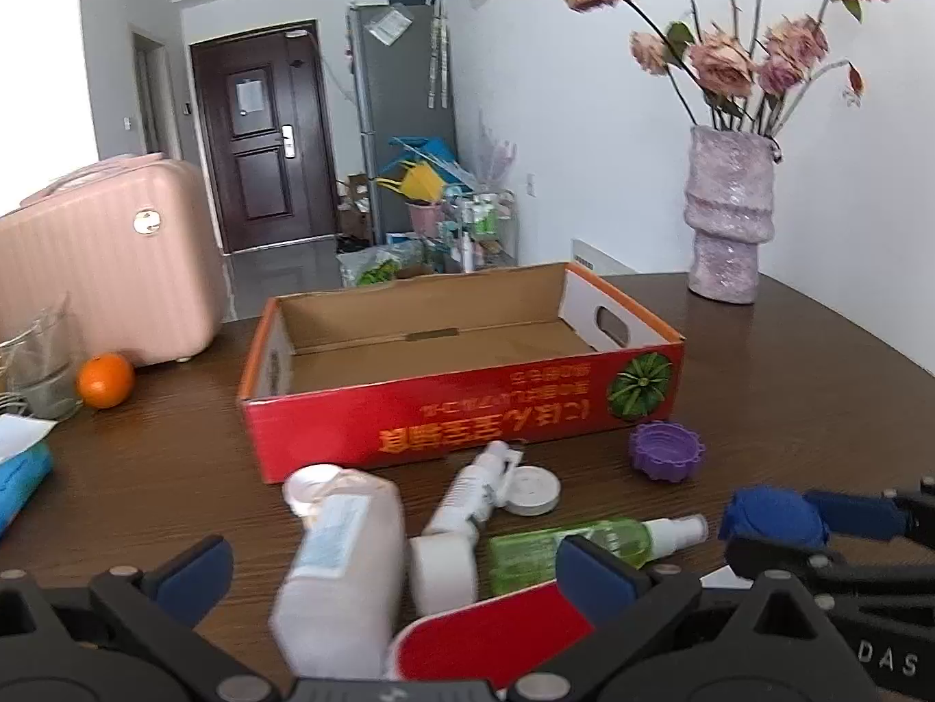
If this image were rotated a full 360 degrees, on which side of the round white lid at 530,491 would the pale purple vase at 729,219 be, right or left?
right
To crop this photo so the round white lid at 530,491 stays in but the pale purple vase at 729,219 is cut off, which side should I trim from, left or right?
right
If the green spray bottle at 533,560 is nudged a bit to the right in the camera view, does the horizontal gap between it and the white bottle at 345,575 shrink?
no
Advising a photographer using on-camera flash on two matching objects: which risks being underexposed, the green spray bottle at 533,560 or the pale purple vase at 729,219?
the pale purple vase
